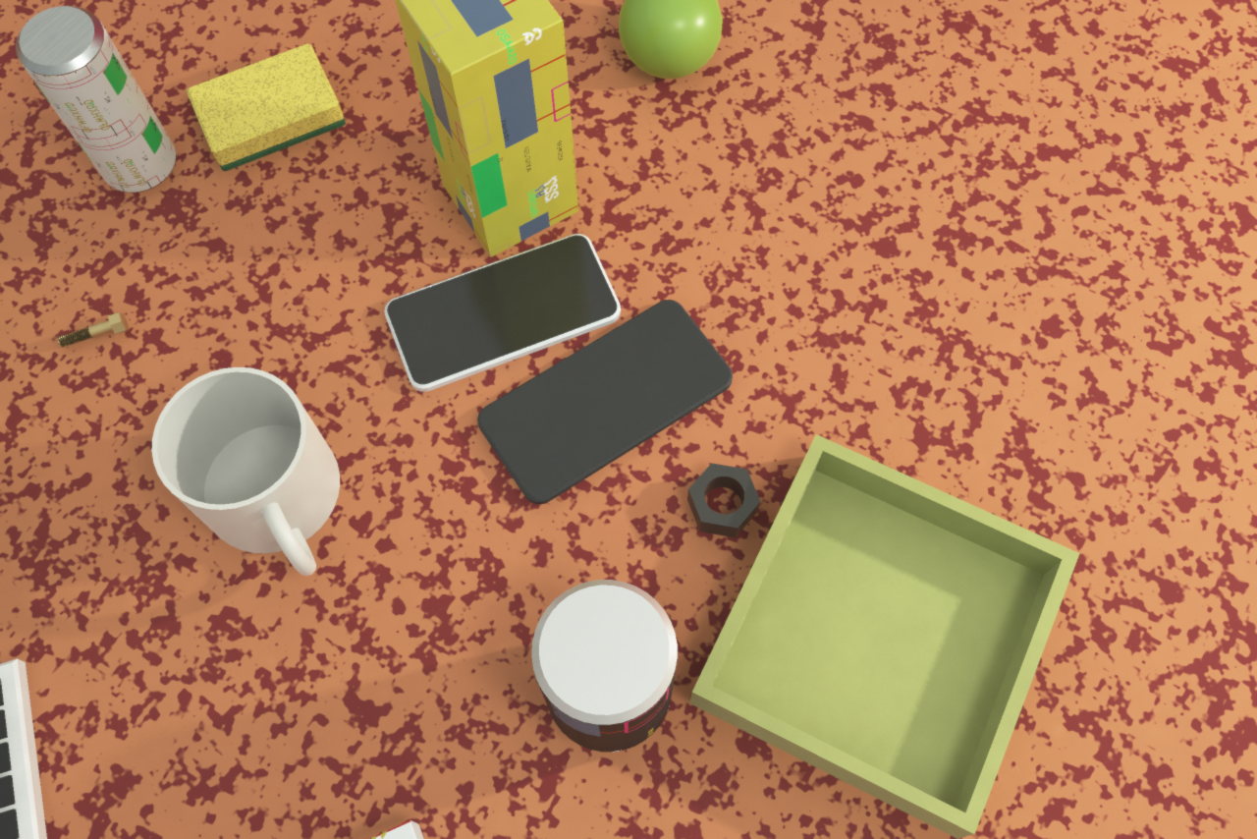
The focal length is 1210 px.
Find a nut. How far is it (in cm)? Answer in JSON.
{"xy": [730, 481], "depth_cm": 74.8}
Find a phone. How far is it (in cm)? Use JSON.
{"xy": [501, 311], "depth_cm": 80.0}
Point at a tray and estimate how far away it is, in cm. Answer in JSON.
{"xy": [888, 636], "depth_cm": 72.0}
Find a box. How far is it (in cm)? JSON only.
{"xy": [496, 111], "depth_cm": 69.6}
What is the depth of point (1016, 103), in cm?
87.3
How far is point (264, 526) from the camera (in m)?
0.703
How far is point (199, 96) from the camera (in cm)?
84.8
